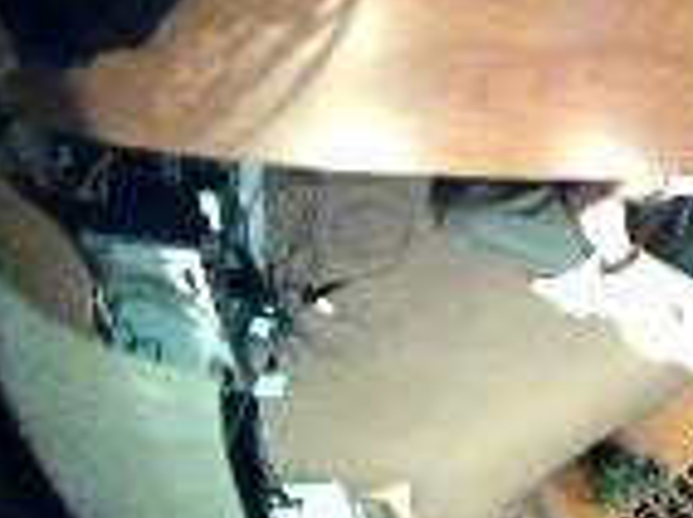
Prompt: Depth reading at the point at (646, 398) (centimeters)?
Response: 312 cm

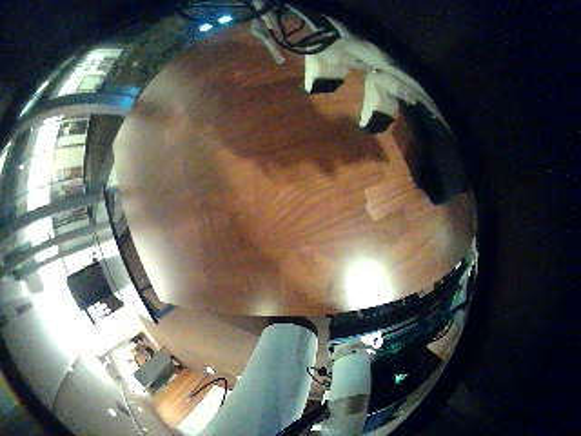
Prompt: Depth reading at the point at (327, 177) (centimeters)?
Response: 12 cm

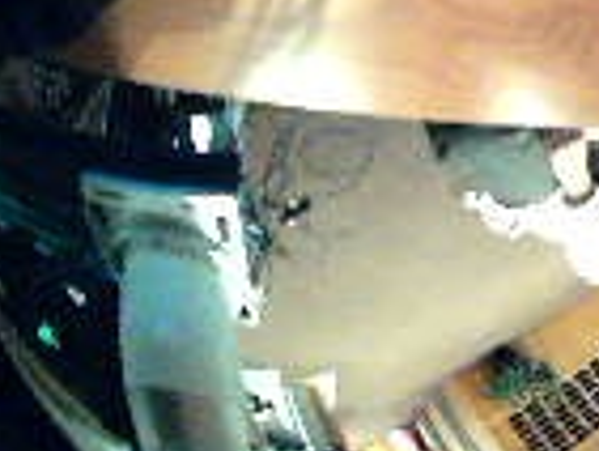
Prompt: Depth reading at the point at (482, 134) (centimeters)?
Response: 40 cm

